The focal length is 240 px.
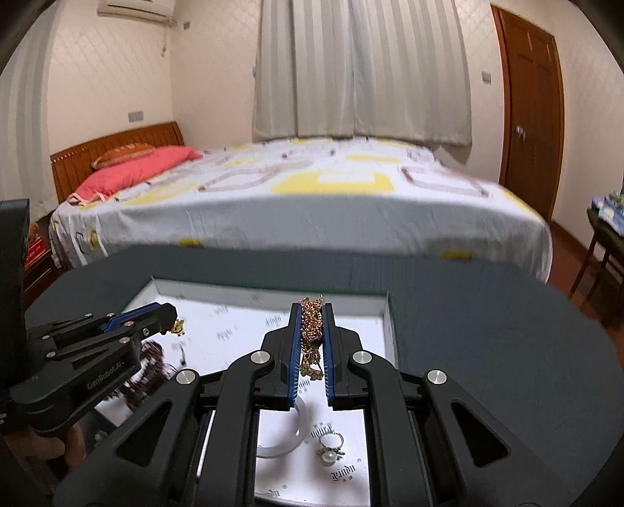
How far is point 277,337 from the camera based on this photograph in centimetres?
9.1

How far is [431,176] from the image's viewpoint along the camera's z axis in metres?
0.559

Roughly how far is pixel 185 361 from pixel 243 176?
595 mm

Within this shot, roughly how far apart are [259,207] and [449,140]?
1.622m

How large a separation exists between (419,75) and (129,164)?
193.7 cm

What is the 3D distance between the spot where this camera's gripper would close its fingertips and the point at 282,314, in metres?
0.153

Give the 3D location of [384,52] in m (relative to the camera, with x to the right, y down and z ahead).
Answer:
(0.500, -1.373, 1.181)

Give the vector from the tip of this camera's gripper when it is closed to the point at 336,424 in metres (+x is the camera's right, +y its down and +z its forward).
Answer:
(0.018, 0.103, 0.027)

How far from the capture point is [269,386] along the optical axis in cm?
6.5

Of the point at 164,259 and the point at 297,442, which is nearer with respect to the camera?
the point at 297,442

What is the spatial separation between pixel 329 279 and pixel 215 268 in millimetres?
205

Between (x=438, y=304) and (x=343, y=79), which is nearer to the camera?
(x=438, y=304)

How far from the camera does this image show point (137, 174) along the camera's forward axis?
1007mm

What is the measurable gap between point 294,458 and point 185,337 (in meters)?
0.185

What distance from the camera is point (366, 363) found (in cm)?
7.3

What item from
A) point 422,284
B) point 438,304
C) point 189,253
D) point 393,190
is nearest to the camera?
point 438,304

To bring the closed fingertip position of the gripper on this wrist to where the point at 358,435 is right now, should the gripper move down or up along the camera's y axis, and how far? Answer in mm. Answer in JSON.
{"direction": "down", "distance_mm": 108}

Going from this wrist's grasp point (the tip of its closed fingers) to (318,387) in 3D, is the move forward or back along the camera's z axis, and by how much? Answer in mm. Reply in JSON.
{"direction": "forward", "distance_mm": 60}

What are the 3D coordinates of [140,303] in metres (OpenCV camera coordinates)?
(-0.244, 0.074, 0.272)

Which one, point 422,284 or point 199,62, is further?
point 199,62

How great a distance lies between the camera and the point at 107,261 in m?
0.448

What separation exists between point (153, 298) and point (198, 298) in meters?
0.083

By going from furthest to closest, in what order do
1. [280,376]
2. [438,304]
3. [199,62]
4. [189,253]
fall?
[199,62], [189,253], [438,304], [280,376]

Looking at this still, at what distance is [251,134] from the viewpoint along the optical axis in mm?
1770

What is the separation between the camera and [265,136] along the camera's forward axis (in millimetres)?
1691

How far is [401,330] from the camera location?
24.9 cm

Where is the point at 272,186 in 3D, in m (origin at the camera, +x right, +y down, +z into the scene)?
(-0.088, -0.144, 0.519)
